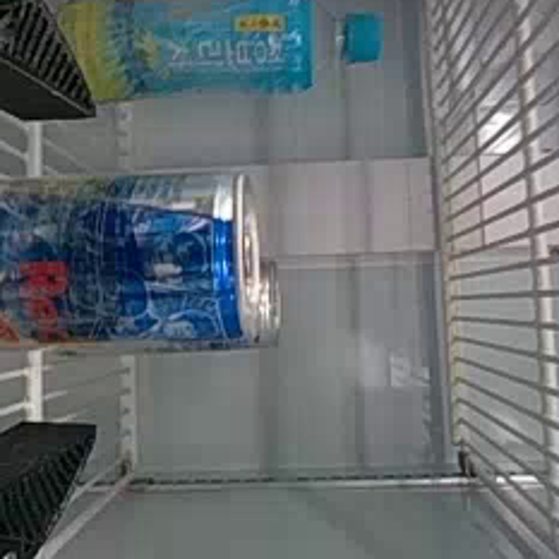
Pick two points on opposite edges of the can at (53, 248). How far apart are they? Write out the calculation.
Real span ≈ 4.6 cm
Edge pixels: (51, 181), (57, 342)
Apparent span = √((57 - 51)² + (342 - 181)²) = 161 px
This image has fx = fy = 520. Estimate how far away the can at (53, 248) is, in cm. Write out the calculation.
Depth = focal length · real span / apparent span = 520 · 4.6 / 161 = 14.9 cm
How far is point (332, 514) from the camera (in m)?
0.363
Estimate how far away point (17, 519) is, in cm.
12.9
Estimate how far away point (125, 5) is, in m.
0.321
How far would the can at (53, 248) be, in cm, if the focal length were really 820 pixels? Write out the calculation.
Depth = focal length · real span / apparent span = 820 · 4.6 / 161 = 23.4 cm
